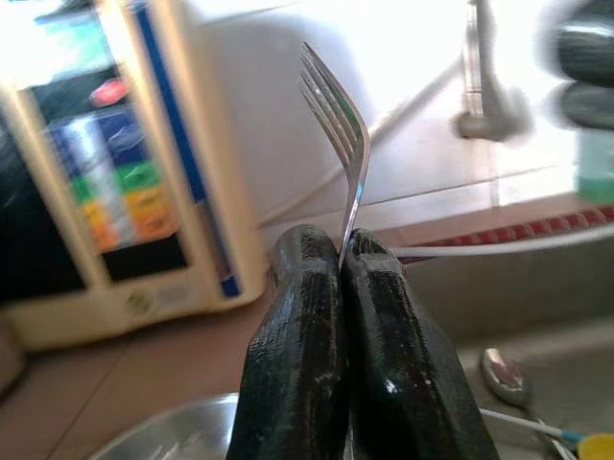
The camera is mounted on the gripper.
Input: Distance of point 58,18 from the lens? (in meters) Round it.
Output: Approximately 0.26 meters.
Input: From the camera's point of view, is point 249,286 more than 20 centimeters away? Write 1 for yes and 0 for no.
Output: 1
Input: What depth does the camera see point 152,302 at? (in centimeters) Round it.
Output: Depth: 33 centimeters.
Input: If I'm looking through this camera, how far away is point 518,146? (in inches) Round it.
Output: 19 inches.
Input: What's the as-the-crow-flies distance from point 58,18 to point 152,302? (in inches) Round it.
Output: My estimate is 9 inches.
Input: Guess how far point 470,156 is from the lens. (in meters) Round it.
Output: It's about 0.47 meters away.
